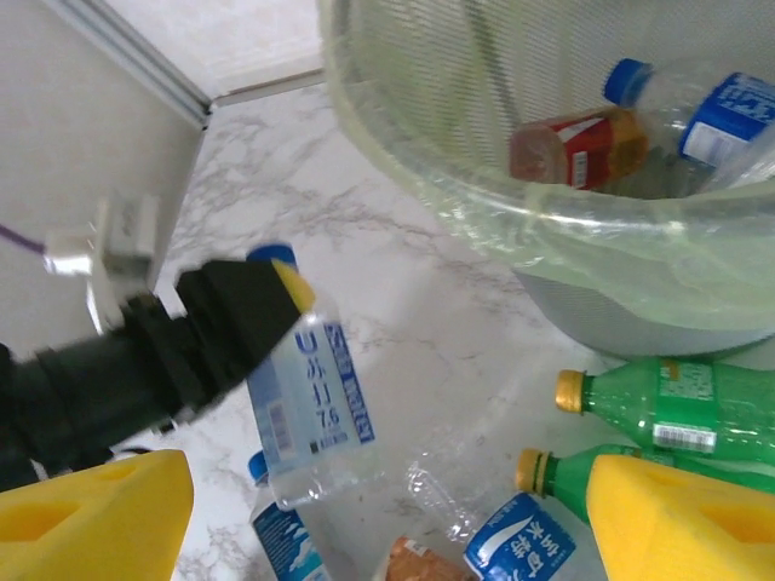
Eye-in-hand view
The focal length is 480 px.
Q1. Suppose a toss meant for the yellow cap located at [569, 387] hit the Pocari Sweat bottle located at [316, 432] instead. Did it go wide to the left or right of the target, as seen by the camera?
A1. left

Q2. Would a hand coming straight in from the right edge of the frame pass the yellow cap located at [569, 387]'s horizontal position before reaching the Pocari Sweat bottle located at [316, 432]'s?
A2. yes

